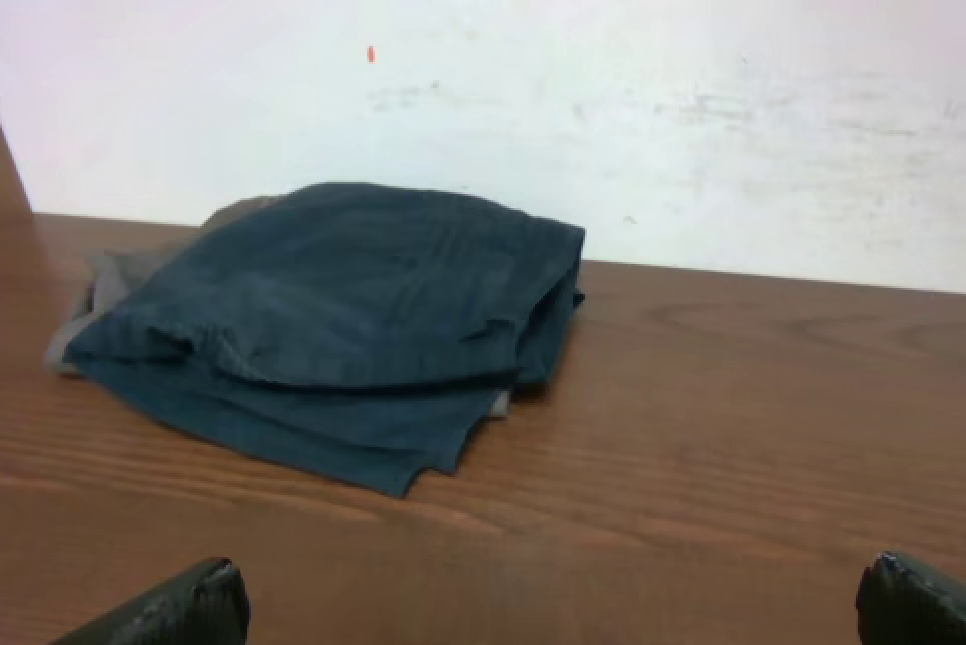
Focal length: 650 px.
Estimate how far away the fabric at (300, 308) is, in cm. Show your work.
Physical span ≈ 25.2 cm
Edges: (161, 269), (549, 378)
Span in pixels = √((549 − 161)² + (378 − 269)²) = 403 px
Distance from the camera = focal length × physical span / span in pixels = 650 × 25.2 / 403 = 40.6 cm
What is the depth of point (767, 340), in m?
0.51
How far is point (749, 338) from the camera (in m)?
0.51
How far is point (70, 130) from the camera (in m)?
0.60
